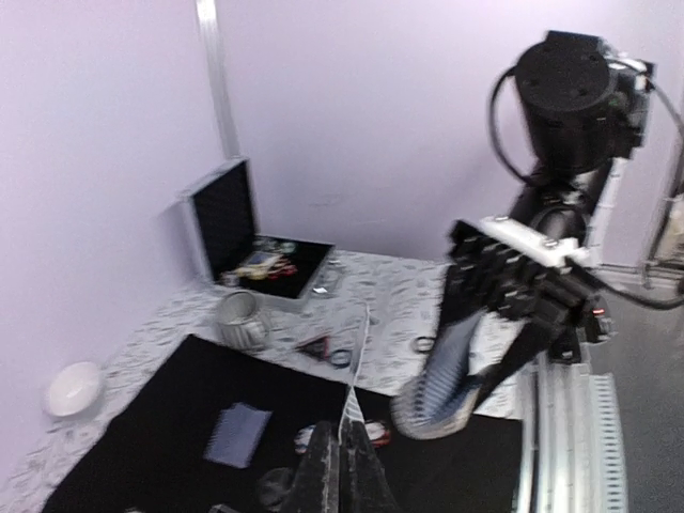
[INFO] depth order the spot at (x=576, y=486) vs the spot at (x=439, y=55) - farther: the spot at (x=439, y=55)
[INFO] farthest of the spot at (x=56, y=187) and the spot at (x=203, y=63): the spot at (x=203, y=63)
[INFO] the spot at (x=64, y=320) distance to camera: 497 mm
[INFO] camera range gap the spot at (x=517, y=49) over the spot at (x=492, y=343): 356 mm
[INFO] est. distance the spot at (x=492, y=343) to the spot at (x=439, y=55): 607 mm
[INFO] est. distance the spot at (x=517, y=49) to the spot at (x=56, y=187): 841 mm
[INFO] d(the spot at (x=203, y=63), the spot at (x=64, y=320)): 627 mm
